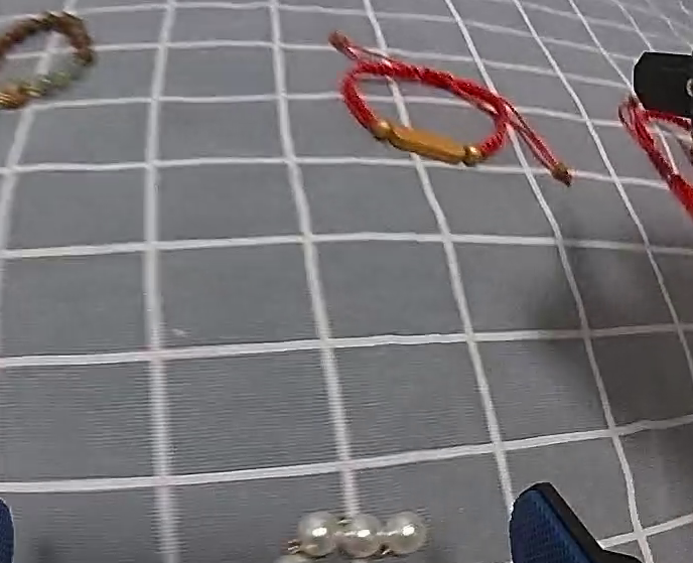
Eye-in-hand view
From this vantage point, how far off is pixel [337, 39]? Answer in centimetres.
27.0 cm

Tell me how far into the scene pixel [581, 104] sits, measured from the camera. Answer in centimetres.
29.1 cm

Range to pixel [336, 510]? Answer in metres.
0.159 m

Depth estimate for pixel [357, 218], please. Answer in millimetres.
213 mm

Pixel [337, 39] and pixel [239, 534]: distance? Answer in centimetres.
21.5 cm

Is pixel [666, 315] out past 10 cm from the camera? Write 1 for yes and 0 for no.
1

